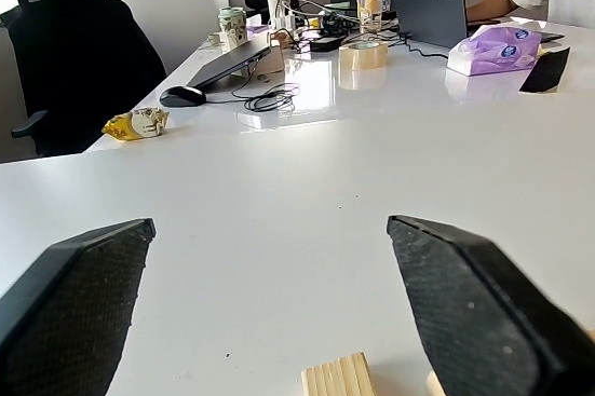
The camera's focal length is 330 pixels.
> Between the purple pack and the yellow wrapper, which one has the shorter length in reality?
The yellow wrapper.
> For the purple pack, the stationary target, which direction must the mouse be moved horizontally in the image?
Right.
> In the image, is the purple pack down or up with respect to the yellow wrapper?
Up.
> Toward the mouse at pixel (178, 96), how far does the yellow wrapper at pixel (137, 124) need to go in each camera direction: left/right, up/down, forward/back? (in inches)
Right by 1.4 inches; up by 3.5 inches; forward by 5.0 inches.
